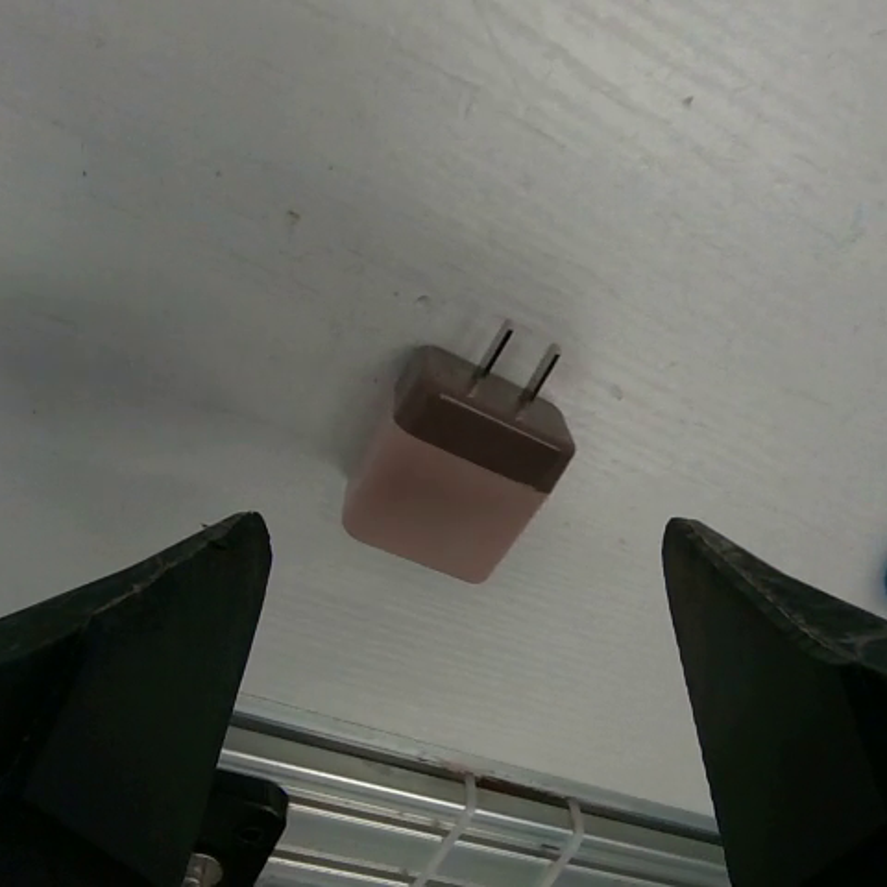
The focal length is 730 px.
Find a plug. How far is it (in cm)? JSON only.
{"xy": [462, 464], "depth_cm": 16.2}
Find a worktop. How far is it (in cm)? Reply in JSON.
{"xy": [743, 222], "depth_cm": 17.1}
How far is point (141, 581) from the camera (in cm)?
10.3
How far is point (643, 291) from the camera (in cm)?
17.6
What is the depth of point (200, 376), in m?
0.17
